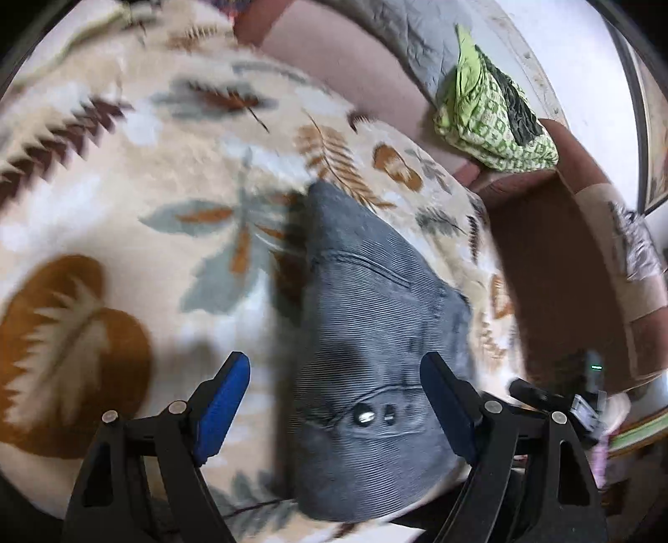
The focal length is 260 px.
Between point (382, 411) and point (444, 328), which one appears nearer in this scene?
point (382, 411)

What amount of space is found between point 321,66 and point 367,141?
0.242 m

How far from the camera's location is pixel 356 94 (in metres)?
0.485

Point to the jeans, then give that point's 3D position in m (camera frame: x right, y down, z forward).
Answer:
[375, 334], at (0.026, 0.039, 0.155)

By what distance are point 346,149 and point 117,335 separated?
346 mm

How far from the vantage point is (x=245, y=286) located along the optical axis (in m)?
0.167

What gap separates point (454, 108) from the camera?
0.472m

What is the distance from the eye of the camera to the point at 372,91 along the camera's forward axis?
0.479m

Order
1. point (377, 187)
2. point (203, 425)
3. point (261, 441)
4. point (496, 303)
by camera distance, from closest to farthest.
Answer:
point (203, 425), point (261, 441), point (377, 187), point (496, 303)

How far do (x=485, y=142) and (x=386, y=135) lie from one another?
10.43 inches

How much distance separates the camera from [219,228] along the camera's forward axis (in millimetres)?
171

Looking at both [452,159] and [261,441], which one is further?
[452,159]

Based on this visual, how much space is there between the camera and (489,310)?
437 millimetres

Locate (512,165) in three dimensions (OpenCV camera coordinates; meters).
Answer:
(0.550, -0.338, 0.601)

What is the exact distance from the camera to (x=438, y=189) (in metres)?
0.509

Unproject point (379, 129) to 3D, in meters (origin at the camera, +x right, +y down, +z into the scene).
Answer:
(0.096, -0.298, 0.472)

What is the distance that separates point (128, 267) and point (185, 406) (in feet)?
0.335

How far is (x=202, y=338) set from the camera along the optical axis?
0.133 metres
